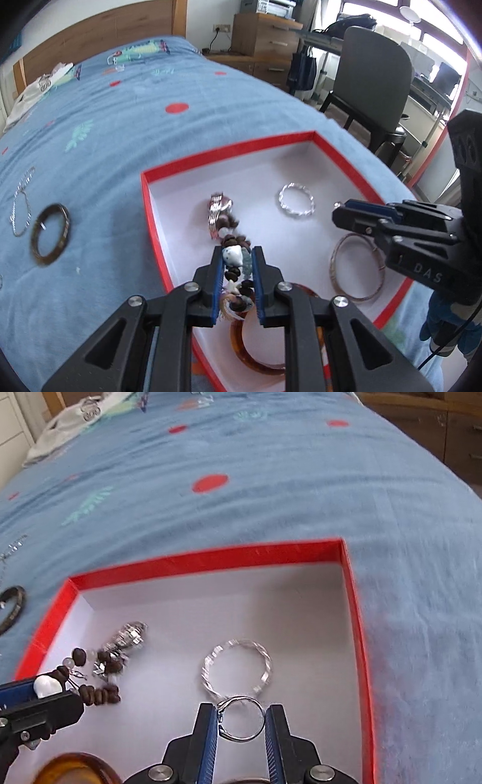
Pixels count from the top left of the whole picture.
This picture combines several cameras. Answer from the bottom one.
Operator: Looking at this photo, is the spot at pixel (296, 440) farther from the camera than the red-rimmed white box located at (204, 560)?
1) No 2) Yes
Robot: 2
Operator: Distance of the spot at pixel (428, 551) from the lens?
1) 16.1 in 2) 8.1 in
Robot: 2
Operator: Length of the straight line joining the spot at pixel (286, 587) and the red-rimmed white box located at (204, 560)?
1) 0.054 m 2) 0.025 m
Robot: 1
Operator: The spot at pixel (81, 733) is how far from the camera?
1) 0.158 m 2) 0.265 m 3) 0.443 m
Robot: 1
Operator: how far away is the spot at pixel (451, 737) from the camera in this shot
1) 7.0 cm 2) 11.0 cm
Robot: 2
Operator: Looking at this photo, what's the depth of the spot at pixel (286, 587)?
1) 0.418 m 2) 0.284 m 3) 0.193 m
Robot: 3
